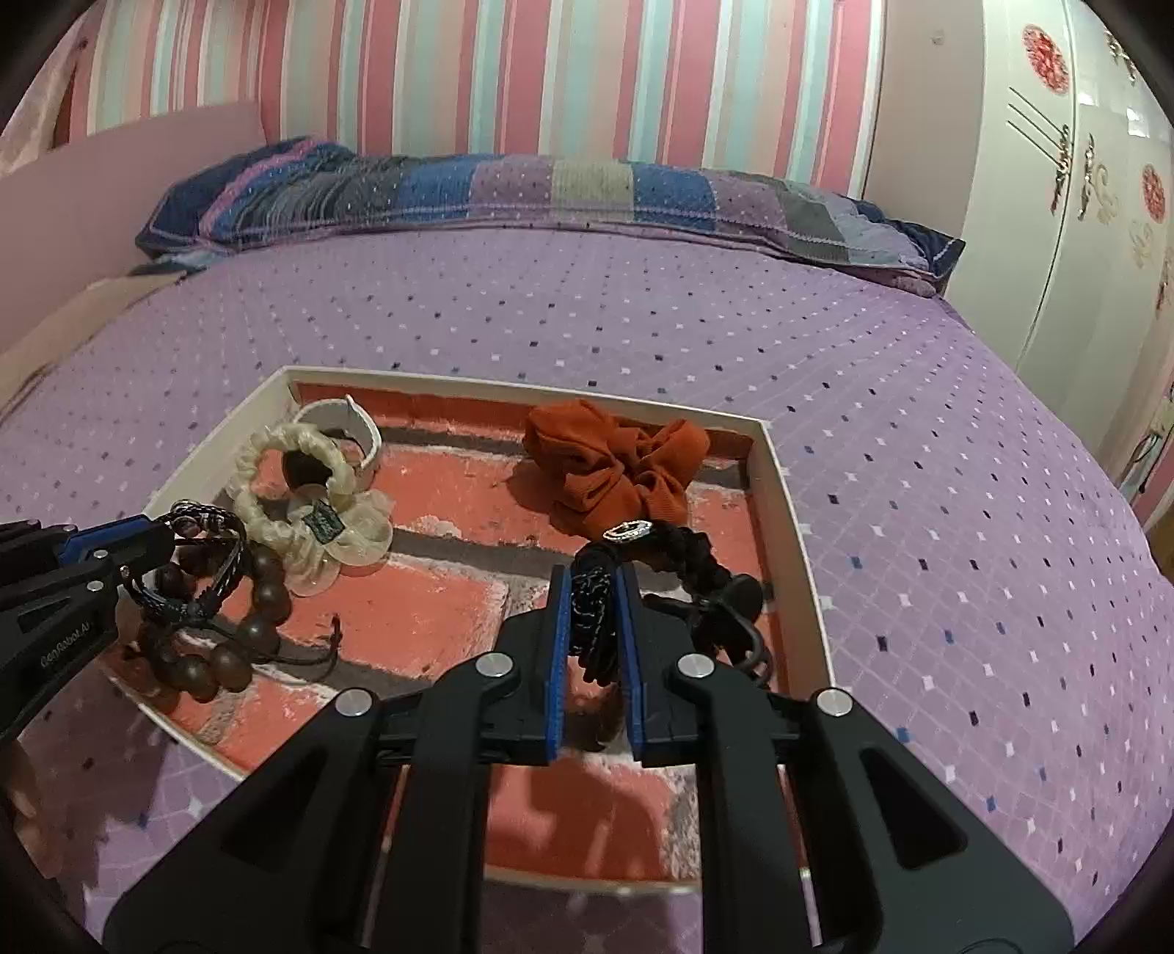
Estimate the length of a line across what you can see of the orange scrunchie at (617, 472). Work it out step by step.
Physical size ~ 7.7 cm
Edge pixels: (533, 458), (684, 488)
Apparent size = sqrt((684 - 533)**2 + (488 - 458)**2) = 154 px
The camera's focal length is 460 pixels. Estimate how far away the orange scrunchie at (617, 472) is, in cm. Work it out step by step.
Depth = focal length * physical size / apparent size = 460 * 7.7 / 154 = 23.0 cm
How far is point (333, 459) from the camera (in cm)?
18.7
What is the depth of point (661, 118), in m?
1.118
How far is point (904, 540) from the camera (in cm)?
23.1
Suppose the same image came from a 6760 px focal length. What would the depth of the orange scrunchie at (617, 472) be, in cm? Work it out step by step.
Depth = focal length * physical size / apparent size = 6760 * 7.7 / 154 = 338.0 cm
